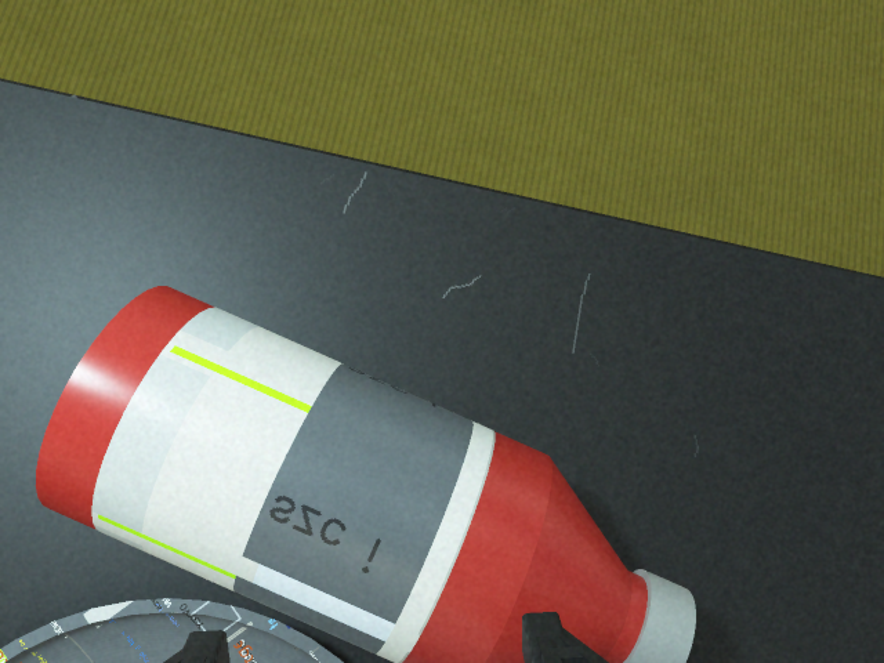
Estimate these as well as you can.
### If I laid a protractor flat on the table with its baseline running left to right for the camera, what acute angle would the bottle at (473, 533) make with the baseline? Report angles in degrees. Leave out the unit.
23

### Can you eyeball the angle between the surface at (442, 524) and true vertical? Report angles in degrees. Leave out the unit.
84

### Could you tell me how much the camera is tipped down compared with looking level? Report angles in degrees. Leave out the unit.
76

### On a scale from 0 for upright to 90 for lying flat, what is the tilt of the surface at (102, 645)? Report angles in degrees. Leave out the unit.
68

